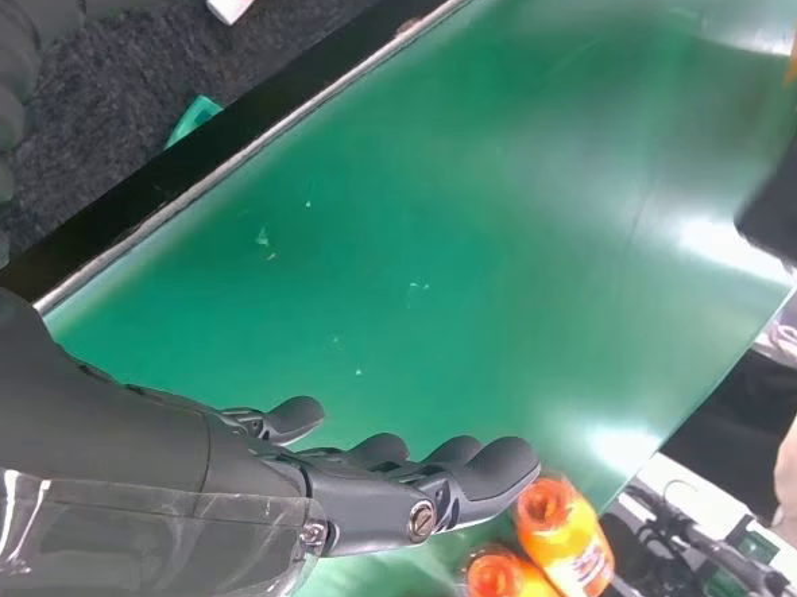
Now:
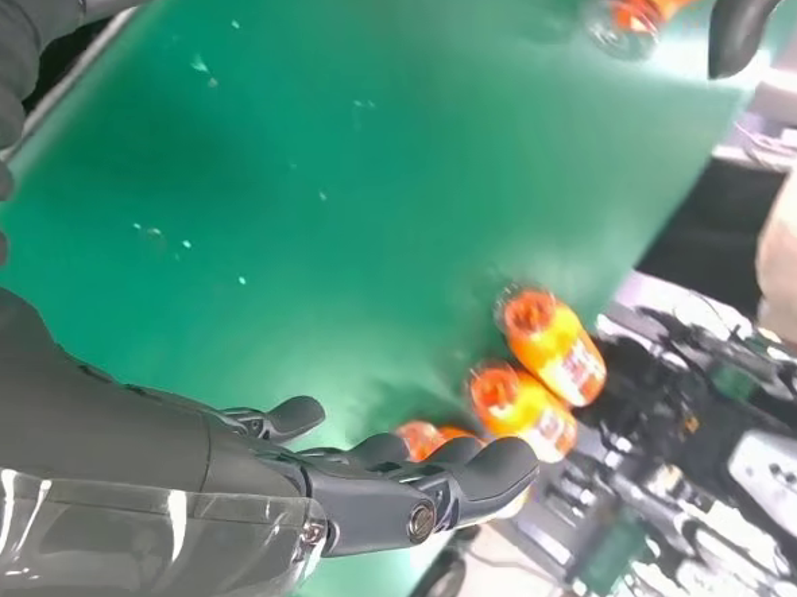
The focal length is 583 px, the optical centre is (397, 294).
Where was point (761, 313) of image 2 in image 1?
[775, 522]
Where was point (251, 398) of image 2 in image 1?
hidden
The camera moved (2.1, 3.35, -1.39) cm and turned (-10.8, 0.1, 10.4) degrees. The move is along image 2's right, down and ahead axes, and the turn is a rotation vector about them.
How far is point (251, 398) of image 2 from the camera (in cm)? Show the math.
Match in image 1: hidden, so can't triangulate
Depth by eye ≈ 30.4 cm
